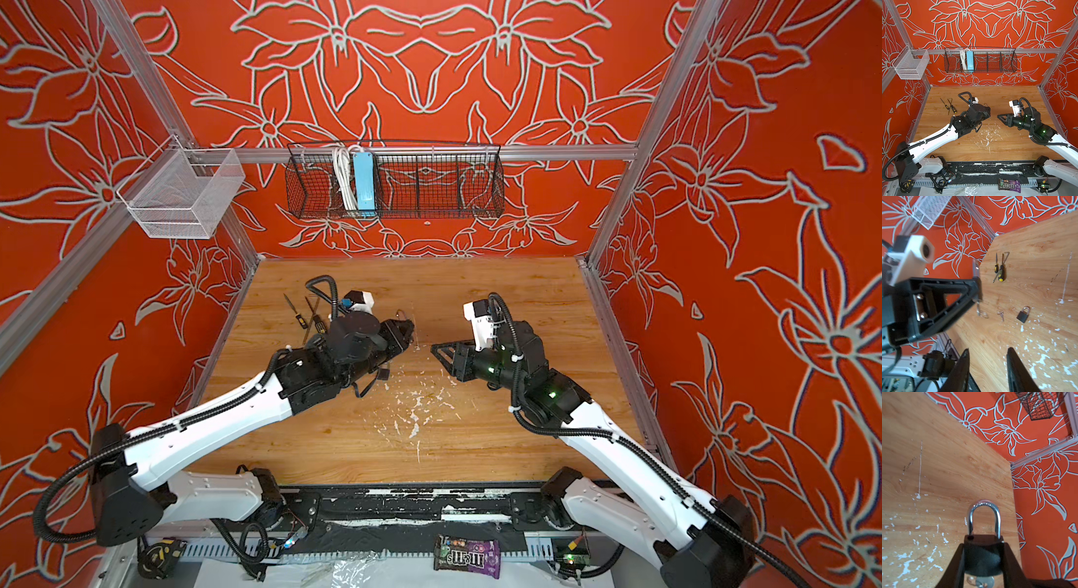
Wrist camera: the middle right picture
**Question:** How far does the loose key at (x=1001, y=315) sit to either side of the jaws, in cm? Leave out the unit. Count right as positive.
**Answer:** 5.5

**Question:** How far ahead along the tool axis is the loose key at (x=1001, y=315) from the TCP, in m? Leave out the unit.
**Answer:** 0.295

